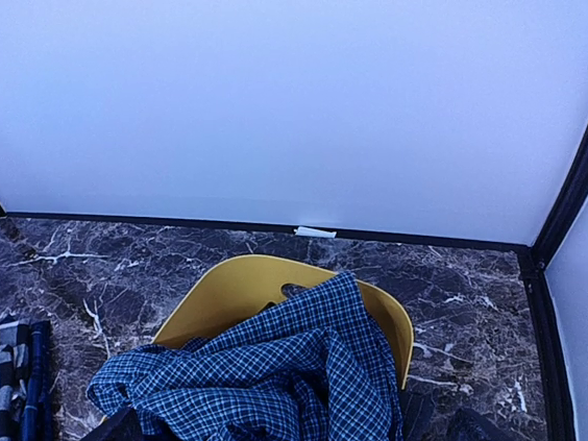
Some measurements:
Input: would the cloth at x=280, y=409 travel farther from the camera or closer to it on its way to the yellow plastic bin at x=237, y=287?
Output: Farther.
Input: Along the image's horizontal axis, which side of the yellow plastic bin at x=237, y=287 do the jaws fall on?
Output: Right.
